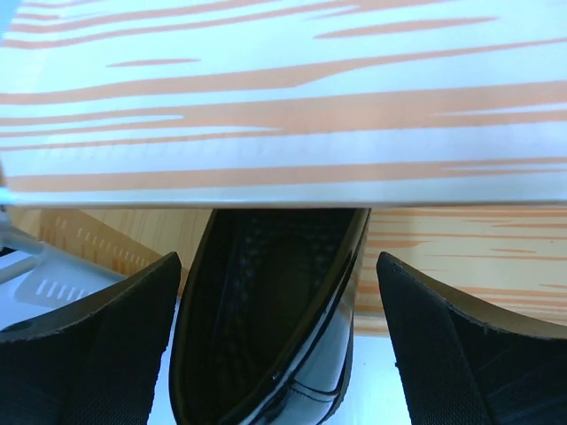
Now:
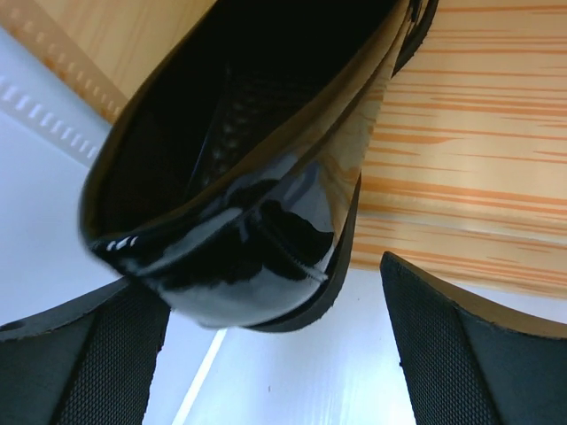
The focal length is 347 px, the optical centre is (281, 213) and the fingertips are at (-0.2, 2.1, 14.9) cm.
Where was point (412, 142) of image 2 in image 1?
[395, 246]
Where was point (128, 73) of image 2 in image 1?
[160, 241]
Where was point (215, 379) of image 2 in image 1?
out of view
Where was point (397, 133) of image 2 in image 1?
[383, 239]
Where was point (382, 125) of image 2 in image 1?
[369, 233]
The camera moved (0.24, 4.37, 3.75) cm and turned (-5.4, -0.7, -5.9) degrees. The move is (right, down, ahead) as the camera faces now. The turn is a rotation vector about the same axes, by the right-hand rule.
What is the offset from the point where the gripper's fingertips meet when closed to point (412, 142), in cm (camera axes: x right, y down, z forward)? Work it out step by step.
Match in image 1: (395, 246)
Lens distortion: small
Corrected for the turn = (395, 246) rotated by (5.4, 0.7, 5.9) degrees = (397, 225)
Disparity in y = 225 - 142 = 83 px
Pixels from centre = 225 - 213 = 12 px
Depth = (focal length × move down - pixels from centre × move ahead) / disparity = (347 × 4.37 - 12 × 3.75) / 83 = (1516.39 - 45) / 83 = 1471.39 / 83 = 17.7 cm
Right of the camera = (x - centre x) × depth / focal length = (412 - 281) × 17.7 / 347 = 6.7 cm
Down from the camera = (y - centre y) × depth / focal length = (142 - 213) × 17.7 / 347 = -3.6 cm
From the fingertips = (right, down, depth) - fingertips = (6.7, -3.6, 17.7) - (-0.2, 2.1, 14.9) = (6.9, -5.7, 2.8) cm
Is that point where the fingertips would close? no
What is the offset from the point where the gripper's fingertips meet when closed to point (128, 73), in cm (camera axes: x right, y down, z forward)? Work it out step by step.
Match in image 1: (160, 241)
Lens distortion: small
Corrected for the turn = (160, 241) rotated by (5.4, 0.7, 5.9) degrees = (164, 196)
Disparity in y = 196 - 73 = 123 px
Pixels from centre = 196 - 213 = -17 px
Depth = (focal length × move down - pixels from centre × move ahead) / disparity = (347 × 4.37 - (-17) × 3.75) / 123 = (1516.39 - (-63.75)) / 123 = 1580.14 / 123 = 12.8 cm
Right of the camera = (x - centre x) × depth / focal length = (128 - 281) × 12.8 / 347 = -5.6 cm
Down from the camera = (y - centre y) × depth / focal length = (73 - 213) × 12.8 / 347 = -5.2 cm
From the fingertips = (right, down, depth) - fingertips = (-5.6, -5.2, 12.8) - (-0.2, 2.1, 14.9) = (-5.4, -7.3, -2.1) cm
Is that point where the fingertips would close? no
